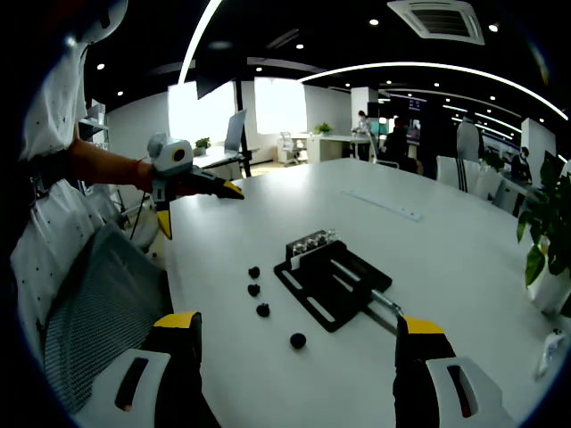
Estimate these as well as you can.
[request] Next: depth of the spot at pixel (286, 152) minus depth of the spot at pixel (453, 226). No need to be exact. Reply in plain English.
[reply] Along the optical axis, the spot at pixel (286, 152) lies beyond the spot at pixel (453, 226) by 4142 mm.
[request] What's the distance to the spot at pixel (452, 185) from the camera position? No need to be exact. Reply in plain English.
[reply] The camera is separated from the spot at pixel (452, 185) by 765 mm.
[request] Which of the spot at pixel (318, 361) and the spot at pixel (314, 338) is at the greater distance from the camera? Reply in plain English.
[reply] In this photo, of the spot at pixel (318, 361) and the spot at pixel (314, 338), the more distant one is the spot at pixel (314, 338).
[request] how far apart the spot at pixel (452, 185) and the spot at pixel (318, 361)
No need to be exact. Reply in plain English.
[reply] The real-world distance between the spot at pixel (452, 185) and the spot at pixel (318, 361) is approximately 1108 mm.
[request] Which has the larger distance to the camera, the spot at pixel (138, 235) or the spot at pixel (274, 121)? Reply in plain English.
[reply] Of the spot at pixel (138, 235) and the spot at pixel (274, 121), the camera is farther from the spot at pixel (274, 121).
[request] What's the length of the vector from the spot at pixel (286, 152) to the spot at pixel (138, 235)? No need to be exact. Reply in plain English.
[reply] As the crow flies, the spot at pixel (286, 152) to the spot at pixel (138, 235) is 4081 mm.
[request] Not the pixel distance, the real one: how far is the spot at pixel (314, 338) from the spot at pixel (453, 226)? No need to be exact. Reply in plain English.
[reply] The spot at pixel (453, 226) lies at a distance from the spot at pixel (314, 338) of about 497 mm.
